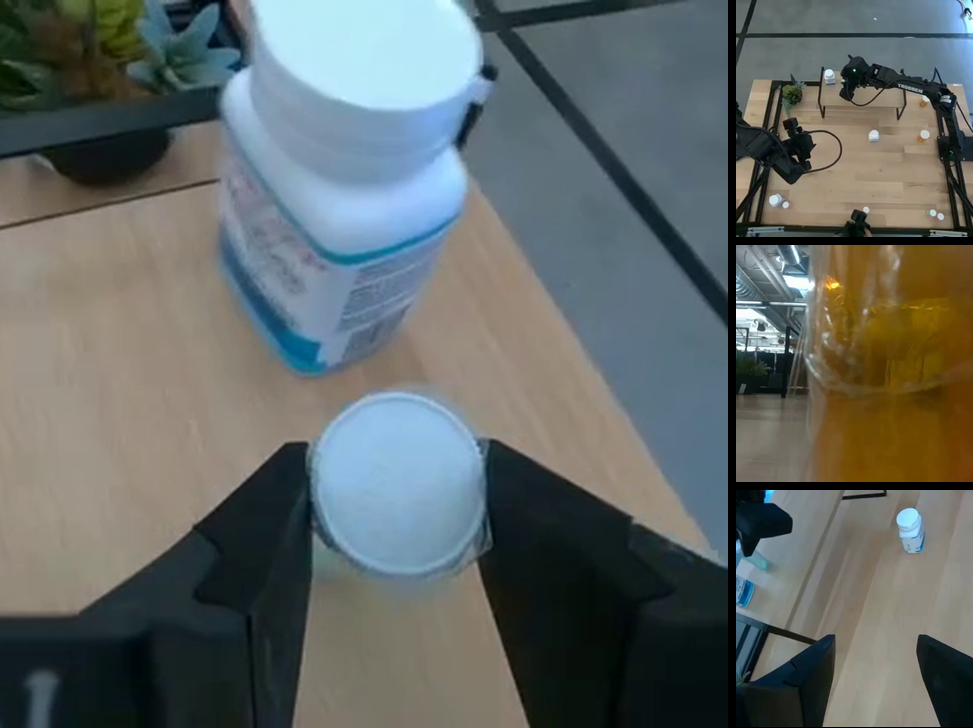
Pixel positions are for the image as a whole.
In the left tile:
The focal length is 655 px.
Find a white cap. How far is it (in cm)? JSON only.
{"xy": [395, 482], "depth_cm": 9.3}
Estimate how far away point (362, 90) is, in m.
0.103
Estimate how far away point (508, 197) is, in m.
1.613
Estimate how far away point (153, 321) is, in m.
0.170
